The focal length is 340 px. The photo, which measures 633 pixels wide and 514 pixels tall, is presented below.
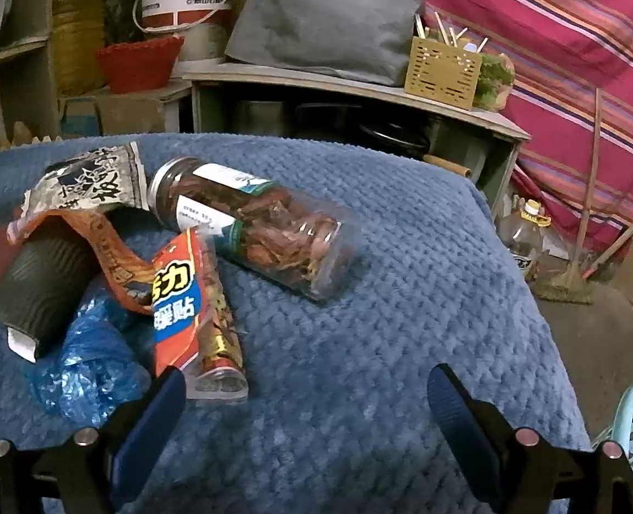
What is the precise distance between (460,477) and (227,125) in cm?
89.2

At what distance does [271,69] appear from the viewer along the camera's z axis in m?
0.73

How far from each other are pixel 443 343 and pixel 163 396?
154mm

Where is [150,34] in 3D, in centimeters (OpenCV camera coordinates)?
(-45.5, -63.2, 71.6)

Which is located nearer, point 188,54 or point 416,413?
point 416,413

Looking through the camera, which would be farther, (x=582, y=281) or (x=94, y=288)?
(x=582, y=281)

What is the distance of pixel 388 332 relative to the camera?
18.8 cm

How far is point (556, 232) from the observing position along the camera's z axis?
1113mm

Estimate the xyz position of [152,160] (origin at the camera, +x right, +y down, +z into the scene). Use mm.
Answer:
(-176, -107, 326)

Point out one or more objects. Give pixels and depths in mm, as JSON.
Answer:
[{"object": "red-orange wrapper", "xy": [188, 297], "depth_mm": 155}, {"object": "dark ribbed cup", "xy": [34, 275], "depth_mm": 125}, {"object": "black-and-white packet", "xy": [95, 176], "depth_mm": 229}, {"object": "blue plastic bag", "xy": [95, 363], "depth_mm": 112}]

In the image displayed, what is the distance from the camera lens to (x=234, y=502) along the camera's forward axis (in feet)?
0.35

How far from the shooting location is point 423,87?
634mm

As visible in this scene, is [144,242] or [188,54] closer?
[144,242]

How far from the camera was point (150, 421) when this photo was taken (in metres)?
0.08

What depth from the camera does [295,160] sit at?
1.157 ft

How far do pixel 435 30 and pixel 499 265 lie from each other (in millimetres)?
640

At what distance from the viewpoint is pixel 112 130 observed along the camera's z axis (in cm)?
62.1

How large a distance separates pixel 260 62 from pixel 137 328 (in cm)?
83.4
